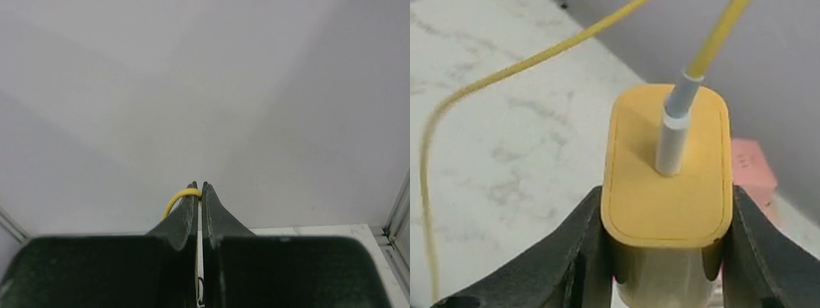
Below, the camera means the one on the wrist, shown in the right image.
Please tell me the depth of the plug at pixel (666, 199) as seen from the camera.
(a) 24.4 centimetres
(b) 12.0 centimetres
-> b
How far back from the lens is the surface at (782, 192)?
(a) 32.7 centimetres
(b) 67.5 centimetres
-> b
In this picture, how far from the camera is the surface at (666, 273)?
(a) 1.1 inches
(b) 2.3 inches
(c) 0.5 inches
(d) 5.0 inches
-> d
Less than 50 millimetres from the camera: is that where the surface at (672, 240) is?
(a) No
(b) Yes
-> a
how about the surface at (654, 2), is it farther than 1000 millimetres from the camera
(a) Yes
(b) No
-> b
